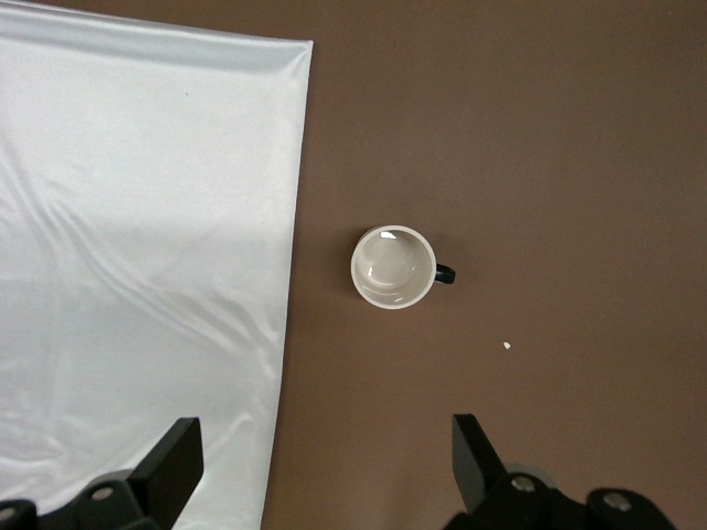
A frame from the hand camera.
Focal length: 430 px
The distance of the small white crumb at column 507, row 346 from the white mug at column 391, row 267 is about 193 mm.
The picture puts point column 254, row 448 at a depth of 597 mm.
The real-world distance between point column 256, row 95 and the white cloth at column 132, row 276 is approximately 285 mm.
